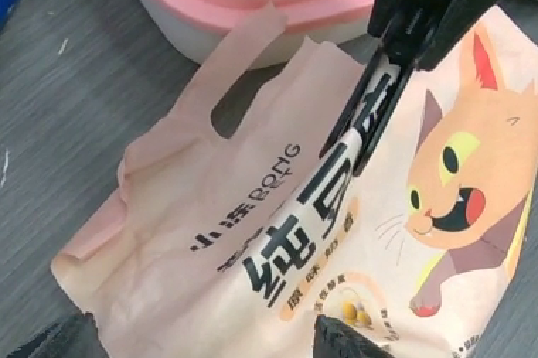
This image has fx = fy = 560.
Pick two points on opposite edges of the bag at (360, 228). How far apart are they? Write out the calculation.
Physical span ≈ 18.1 cm
Endpoints: (174, 107), (491, 314)
Span in pixels = √((491 - 174)² + (314 - 107)²) = 379 px
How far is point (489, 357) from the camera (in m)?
0.342
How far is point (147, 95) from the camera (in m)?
0.359
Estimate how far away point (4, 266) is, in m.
0.321
